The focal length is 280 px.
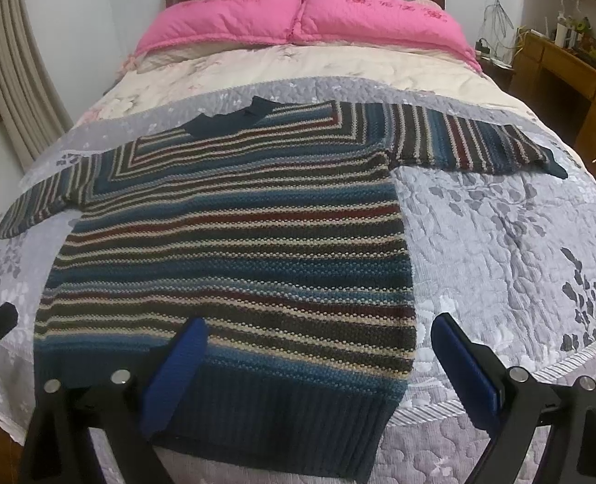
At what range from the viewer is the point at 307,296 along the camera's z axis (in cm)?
25.5

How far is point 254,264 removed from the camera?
282 mm

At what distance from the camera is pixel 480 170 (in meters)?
0.346

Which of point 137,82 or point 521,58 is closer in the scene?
point 137,82

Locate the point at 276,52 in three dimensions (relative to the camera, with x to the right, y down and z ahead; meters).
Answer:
(-0.080, -0.606, 0.751)

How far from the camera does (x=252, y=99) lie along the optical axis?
0.494m

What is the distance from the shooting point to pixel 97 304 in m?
0.264

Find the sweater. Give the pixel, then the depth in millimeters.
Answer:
[236, 254], 293 millimeters

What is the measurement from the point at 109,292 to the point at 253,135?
32.7 cm

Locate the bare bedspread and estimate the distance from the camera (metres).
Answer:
(526, 244), 0.257 metres

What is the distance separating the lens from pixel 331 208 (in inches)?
12.22

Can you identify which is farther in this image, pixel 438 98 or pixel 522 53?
pixel 522 53

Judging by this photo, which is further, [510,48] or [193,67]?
[510,48]

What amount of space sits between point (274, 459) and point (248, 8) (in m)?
1.182

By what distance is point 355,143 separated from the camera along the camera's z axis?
1.287 ft

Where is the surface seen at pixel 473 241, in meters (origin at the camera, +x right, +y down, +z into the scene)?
(0.197, 0.000, 0.273)

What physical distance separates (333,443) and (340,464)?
0.067 ft

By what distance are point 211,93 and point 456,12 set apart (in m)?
1.887

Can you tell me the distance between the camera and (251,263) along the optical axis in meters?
0.284
